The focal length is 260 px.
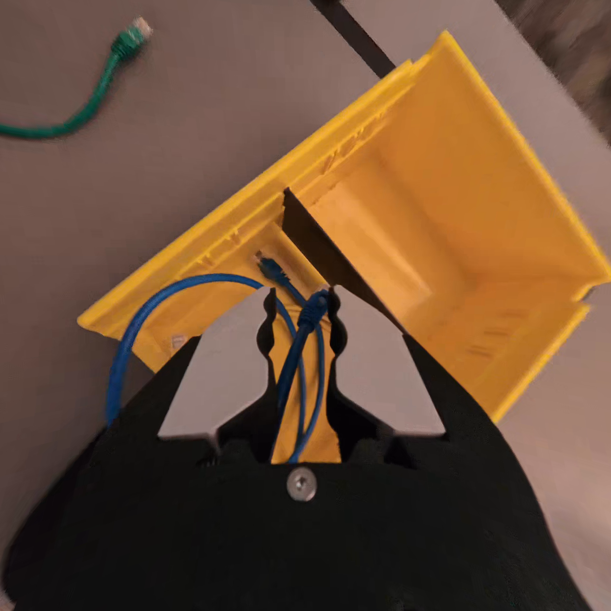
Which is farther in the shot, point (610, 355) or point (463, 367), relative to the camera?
point (610, 355)

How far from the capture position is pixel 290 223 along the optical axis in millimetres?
206

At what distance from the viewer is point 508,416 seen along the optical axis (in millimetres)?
295

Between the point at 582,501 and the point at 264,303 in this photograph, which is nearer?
the point at 264,303

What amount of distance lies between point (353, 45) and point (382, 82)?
0.168 m

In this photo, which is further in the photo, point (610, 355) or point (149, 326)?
point (610, 355)

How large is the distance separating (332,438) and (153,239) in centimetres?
24.8

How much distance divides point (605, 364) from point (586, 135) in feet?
0.945

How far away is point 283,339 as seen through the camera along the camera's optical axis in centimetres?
24.3

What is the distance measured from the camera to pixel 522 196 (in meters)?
0.195

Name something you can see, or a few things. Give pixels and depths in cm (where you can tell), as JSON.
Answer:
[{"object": "small pale label", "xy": [177, 340]}, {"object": "yellow bin", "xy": [495, 165], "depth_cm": 19.4}]

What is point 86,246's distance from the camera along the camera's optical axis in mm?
217

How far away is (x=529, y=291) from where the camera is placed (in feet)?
0.747

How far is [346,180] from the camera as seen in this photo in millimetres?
258

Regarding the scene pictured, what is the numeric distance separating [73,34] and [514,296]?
1.456ft

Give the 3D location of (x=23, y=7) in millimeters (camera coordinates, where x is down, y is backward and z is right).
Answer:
(-242, -208, -229)

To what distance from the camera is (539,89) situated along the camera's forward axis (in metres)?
0.307

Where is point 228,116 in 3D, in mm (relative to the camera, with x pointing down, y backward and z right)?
(-176, -239, -71)
